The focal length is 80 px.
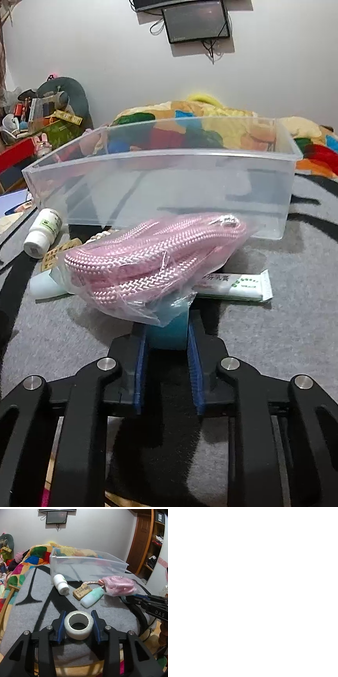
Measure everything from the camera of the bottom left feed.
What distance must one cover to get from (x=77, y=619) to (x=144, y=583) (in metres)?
1.693

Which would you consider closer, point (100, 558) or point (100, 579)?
point (100, 579)

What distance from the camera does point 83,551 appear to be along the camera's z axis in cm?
31.3

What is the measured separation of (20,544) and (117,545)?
240.6cm

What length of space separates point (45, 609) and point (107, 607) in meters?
0.129

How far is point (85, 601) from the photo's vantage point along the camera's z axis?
6.09 inches

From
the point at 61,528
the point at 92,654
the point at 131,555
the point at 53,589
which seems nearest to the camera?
the point at 92,654

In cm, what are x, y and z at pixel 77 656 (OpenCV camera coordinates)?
(-0.7, 9.1, 8.7)

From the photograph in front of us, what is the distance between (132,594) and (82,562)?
0.475 feet

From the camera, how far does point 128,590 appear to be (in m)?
0.149

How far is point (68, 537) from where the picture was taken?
4.473 ft

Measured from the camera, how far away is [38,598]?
0.153 m

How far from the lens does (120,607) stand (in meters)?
0.172

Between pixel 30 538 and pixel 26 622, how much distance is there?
1780 millimetres

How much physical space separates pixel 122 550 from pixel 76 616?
2.519 metres

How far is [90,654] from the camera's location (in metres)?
0.093

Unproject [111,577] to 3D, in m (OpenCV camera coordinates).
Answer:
(0.078, -0.045, 0.215)

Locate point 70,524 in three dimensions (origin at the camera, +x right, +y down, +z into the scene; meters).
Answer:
(-0.239, -1.393, 1.147)

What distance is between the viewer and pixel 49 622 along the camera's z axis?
0.387 ft

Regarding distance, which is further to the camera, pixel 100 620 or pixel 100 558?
pixel 100 558

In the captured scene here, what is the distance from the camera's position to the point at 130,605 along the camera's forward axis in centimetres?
18.1

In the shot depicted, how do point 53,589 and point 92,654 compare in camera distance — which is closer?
point 92,654

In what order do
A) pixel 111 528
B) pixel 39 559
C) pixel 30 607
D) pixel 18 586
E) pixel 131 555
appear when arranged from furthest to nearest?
1. pixel 131 555
2. pixel 111 528
3. pixel 39 559
4. pixel 18 586
5. pixel 30 607
